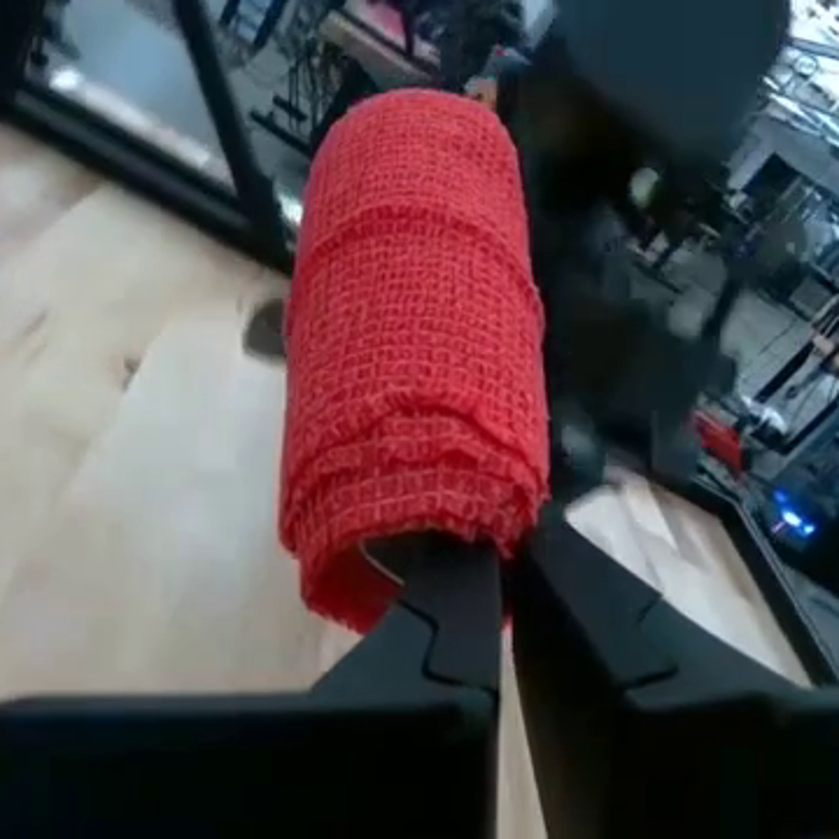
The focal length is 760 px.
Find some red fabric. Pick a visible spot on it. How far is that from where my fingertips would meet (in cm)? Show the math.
Where the fingertips would meet: at (493, 543), depth ≈ 10.9 cm
Red fabric: at (413, 439), depth ≈ 10.0 cm
Ahead = object depth − fingertip depth = 10.0 − 10.9 = -0.9 cm
Right of the fingertips ≈ -1.1 cm
Down from the fingertips ≈ -1.5 cm
Straight-line distance = √(ahead² + right² + down²) = √((-0.9)² + (-1.1)² + (-1.5)²) = 2.1 cm
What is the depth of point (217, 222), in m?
0.579
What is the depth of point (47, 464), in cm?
32.1
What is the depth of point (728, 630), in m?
0.559
